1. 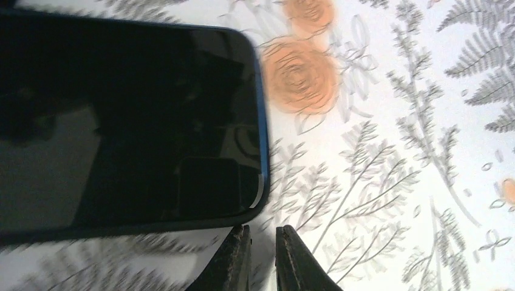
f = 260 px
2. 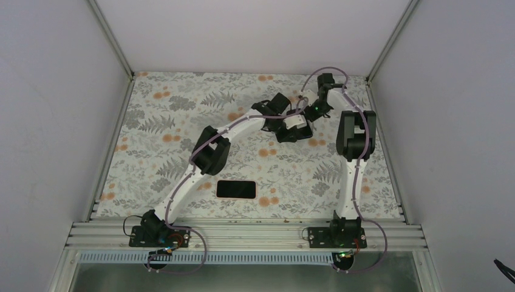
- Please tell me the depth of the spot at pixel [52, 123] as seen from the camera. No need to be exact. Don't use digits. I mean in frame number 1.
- Nine centimetres.
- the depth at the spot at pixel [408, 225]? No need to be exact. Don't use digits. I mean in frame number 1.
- Twelve centimetres.
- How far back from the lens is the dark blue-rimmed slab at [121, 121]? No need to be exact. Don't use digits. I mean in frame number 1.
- Ten centimetres.
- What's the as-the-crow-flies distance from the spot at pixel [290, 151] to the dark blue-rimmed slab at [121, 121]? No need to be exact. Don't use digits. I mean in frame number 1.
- Seven centimetres.
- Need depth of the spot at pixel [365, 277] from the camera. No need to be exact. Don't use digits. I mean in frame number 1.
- Eleven centimetres.
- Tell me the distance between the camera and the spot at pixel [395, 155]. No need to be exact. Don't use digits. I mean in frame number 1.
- Thirteen centimetres.
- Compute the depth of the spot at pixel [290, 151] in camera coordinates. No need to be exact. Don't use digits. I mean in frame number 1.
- Eleven centimetres.
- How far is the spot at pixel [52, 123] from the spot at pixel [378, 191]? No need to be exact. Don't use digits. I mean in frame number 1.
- Thirteen centimetres.
